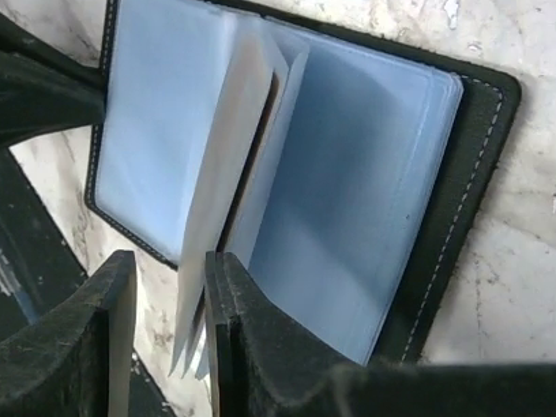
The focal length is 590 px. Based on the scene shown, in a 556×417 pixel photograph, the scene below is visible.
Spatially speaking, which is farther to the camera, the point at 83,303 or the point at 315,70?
the point at 315,70

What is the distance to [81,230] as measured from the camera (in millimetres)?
275

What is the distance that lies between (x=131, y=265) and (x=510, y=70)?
10.1cm

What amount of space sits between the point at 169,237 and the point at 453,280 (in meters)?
0.104

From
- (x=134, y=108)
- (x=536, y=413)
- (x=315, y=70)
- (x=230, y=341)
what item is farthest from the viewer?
(x=134, y=108)

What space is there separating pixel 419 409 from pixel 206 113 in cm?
17.4

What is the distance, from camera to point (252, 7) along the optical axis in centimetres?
18.7

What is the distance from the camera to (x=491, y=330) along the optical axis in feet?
0.537

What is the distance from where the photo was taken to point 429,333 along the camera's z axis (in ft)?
0.572

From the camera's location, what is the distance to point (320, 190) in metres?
0.180

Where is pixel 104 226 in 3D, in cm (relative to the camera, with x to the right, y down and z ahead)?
(-7.9, 0.8, 26.2)

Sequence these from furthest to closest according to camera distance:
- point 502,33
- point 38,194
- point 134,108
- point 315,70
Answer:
point 38,194, point 134,108, point 315,70, point 502,33

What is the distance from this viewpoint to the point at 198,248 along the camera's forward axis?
192 mm

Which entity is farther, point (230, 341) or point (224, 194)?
point (224, 194)

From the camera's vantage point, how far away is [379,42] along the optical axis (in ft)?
0.537

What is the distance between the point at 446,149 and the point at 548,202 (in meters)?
0.026

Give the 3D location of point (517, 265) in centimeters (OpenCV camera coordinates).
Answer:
(5.9, 1.4, 15.6)

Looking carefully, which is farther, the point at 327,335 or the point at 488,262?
the point at 327,335

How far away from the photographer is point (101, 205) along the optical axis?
0.806 feet

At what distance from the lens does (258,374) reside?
0.241 feet

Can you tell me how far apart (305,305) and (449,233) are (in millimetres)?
54

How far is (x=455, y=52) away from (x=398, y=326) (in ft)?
0.248

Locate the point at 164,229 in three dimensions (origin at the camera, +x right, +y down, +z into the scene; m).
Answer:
(-0.044, 0.008, 0.223)
